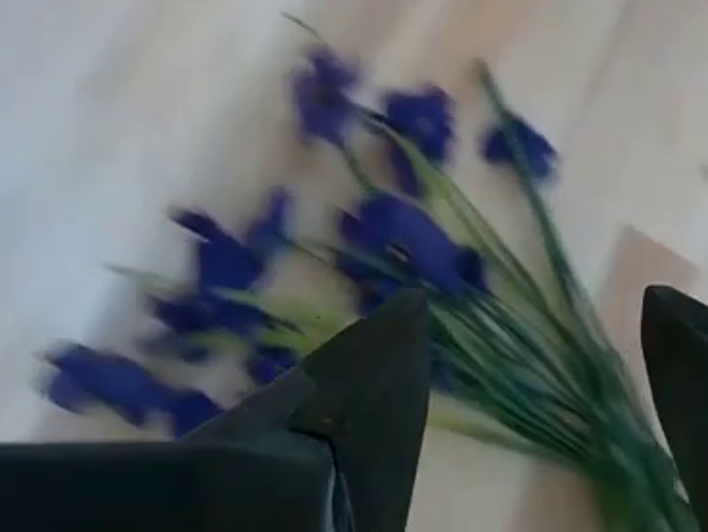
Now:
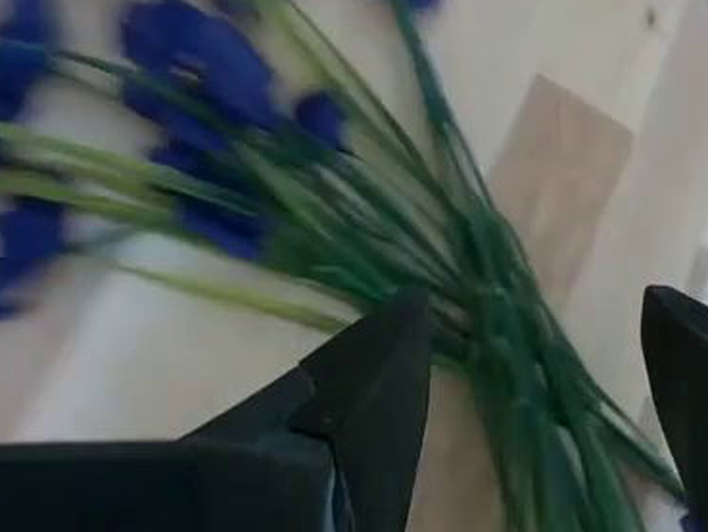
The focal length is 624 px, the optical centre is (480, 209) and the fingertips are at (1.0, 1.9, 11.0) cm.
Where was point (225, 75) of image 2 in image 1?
[418, 248]
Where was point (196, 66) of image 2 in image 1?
[402, 246]
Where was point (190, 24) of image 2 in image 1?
[391, 210]
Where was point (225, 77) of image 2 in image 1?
[418, 250]
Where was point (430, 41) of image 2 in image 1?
[547, 201]
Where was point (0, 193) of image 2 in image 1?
[255, 343]
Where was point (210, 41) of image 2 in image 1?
[403, 222]
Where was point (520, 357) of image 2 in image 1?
[632, 463]
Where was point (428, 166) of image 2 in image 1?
[549, 301]
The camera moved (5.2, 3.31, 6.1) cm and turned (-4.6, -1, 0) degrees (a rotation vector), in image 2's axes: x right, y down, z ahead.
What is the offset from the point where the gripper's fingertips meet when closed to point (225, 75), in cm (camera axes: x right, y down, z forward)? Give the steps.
Same point in image 1: (418, 248)
Lens distortion: small
Without the rotation = (418, 248) rotated by (4.6, 1, 0) degrees = (429, 198)
Parallax in x = 429 - 225 = 204 px
Pixels from centre = 429 - 480 = -51 px
Depth = (focal length × move right - pixels from centre × move ahead) / parallax = (624 × 5.2 - (-51) × 6.1) / 204 = (3244.8 - (-311.1)) / 204 = 3555.9 / 204 = 17.4 cm
Right of the camera = (x - centre x) × depth / focal length = (225 - 480) × 17.4 / 624 = -7.1 cm
Down from the camera = (y - centre y) × depth / focal length = (75 - 209) × 17.4 / 624 = -3.7 cm
Offset = (right, down, depth) - fingertips = (-7.1, -3.7, 17.4) - (1.0, 1.9, 11.0) = (-8.1, -5.6, 6.4) cm
Between the fingers? no
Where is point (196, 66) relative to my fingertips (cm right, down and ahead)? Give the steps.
Same point in image 1: (402, 246)
Lens distortion: small
Without the rotation = (402, 246) rotated by (4.6, 1, 0) degrees = (413, 196)
Parallax in x = 413 - 196 = 217 px
Pixels from centre = 413 - 480 = -67 px
Depth = (focal length × move right - pixels from centre × move ahead) / parallax = (624 × 5.2 - (-67) × 6.1) / 217 = (3244.8 - (-408.7)) / 217 = 3653.5 / 217 = 16.8 cm
Right of the camera = (x - centre x) × depth / focal length = (196 - 480) × 16.8 / 624 = -7.6 cm
Down from the camera = (y - centre y) × depth / focal length = (66 - 209) × 16.8 / 624 = -3.9 cm
Offset = (right, down, depth) - fingertips = (-7.6, -3.9, 16.8) - (1.0, 1.9, 11.0) = (-8.6, -5.8, 5.8) cm
Between the fingers? no
